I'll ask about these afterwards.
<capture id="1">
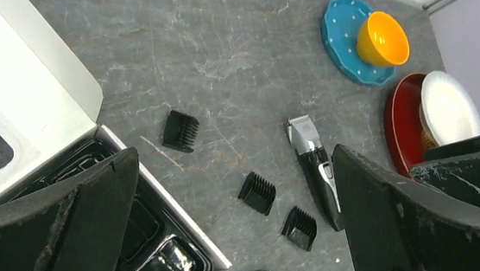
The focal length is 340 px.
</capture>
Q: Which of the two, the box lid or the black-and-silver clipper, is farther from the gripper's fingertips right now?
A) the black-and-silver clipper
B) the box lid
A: A
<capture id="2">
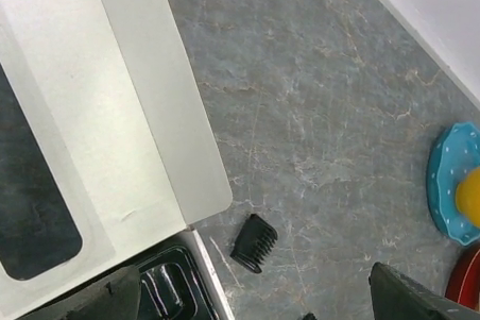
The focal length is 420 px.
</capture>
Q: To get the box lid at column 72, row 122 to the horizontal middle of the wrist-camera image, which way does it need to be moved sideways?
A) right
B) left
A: A
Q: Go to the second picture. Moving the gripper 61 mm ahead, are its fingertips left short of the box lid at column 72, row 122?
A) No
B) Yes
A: B
